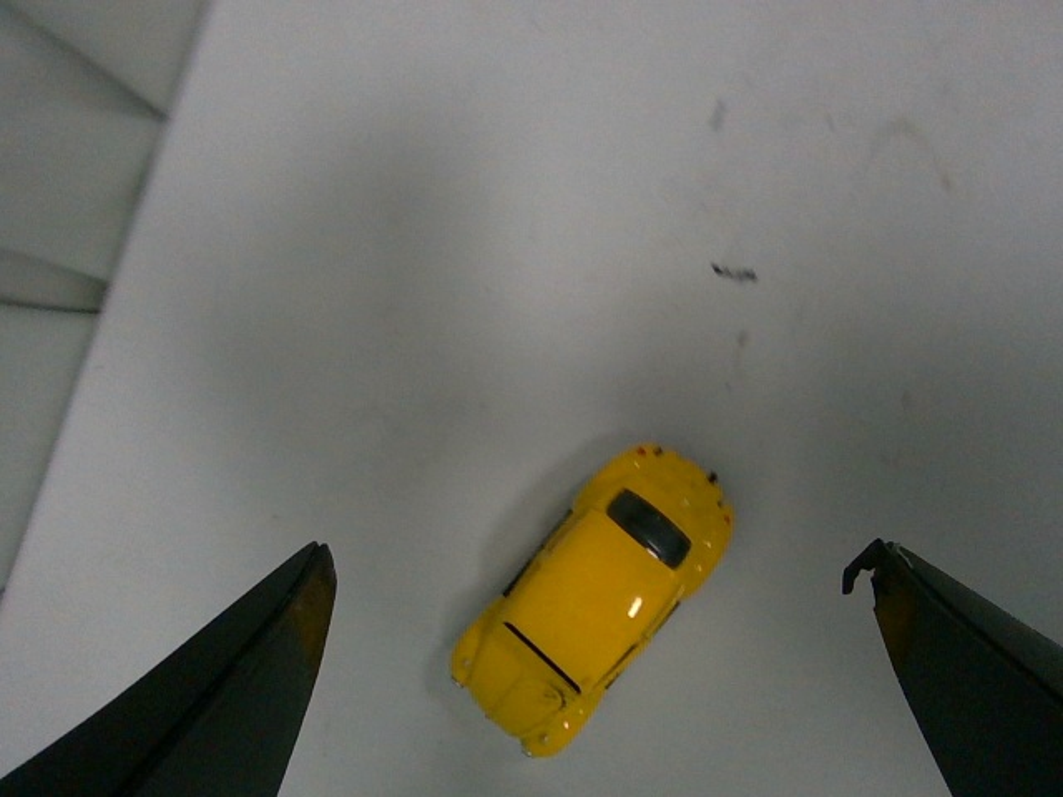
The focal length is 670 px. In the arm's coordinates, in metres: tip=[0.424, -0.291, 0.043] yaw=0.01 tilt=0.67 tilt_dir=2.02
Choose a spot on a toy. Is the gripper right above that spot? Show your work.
Toy: pixel (597, 600)
Where the gripper would land: (656, 508)
Offset right in the image ≈ -0.015 m
Offset up in the image ≈ -0.025 m
Image right, in the arm's axes = (cos(yaw), sin(yaw)) = (cos(0.01), sin(0.01)) = (1.000, 0.010)
Image up, in the arm's axes = (-sin(yaw), cos(yaw)) = (-0.010, 1.000)
Move = offset right × image right + offset up × image up = -0.015 × (1.000, 0.010) + (-0.025) × (-0.010, 1.000) = (-0.015, -0.025) m
Goal = tip + move = (0.424, -0.291) + (-0.015, -0.025) = (0.409, -0.316) m
Length of the move = √((-0.015)² + (-0.025)²) = 0.029 m
Lined up (within 0.02 m)? 0.029 ≥ 0.02, so no
